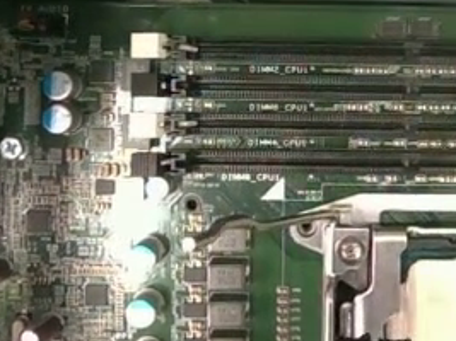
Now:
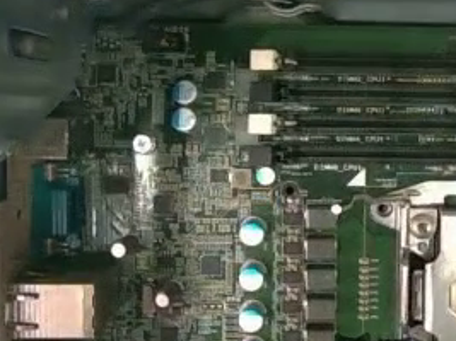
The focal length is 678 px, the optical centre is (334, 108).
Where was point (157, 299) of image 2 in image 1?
[24, 337]
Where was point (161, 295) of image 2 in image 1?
[29, 333]
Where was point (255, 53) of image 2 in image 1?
[136, 38]
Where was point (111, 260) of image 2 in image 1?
out of view
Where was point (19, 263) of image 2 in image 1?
out of view
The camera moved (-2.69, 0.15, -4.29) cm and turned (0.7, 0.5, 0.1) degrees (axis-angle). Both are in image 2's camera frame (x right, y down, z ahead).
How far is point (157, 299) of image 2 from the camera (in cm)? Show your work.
In image 1: (24, 337)
Lens distortion: small
Corrected for the turn = (24, 337) rotated by (-0.7, -0.5, -0.1) degrees = (16, 348)
Parallax in x = 16 − 157 = -141 px
Pixels from centre = 16 − 334 = -318 px
Depth = (focal length × move right − pixels from centre × move ahead) ÷ parallax = (678 × (-2.69) − (-318) × (-4.29)) ÷ (-141) = (-1823.82 − 1364.22) ÷ (-141) = -3188.04 ÷ (-141) = 22.6 cm
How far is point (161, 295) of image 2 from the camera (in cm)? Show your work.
In image 1: (29, 333)
Lens distortion: small
Corrected for the turn = (29, 333) rotated by (-0.7, -0.5, -0.1) degrees = (21, 344)
Parallax in x = 21 − 161 = -140 px
Pixels from centre = 21 − 334 = -313 px
Depth = (focal length × move right − pixels from centre × move ahead) ÷ parallax = (678 × (-2.69) − (-313) × (-4.29)) ÷ (-140) = (-1823.82 − 1342.77) ÷ (-140) = -3166.59 ÷ (-140) = 22.6 cm
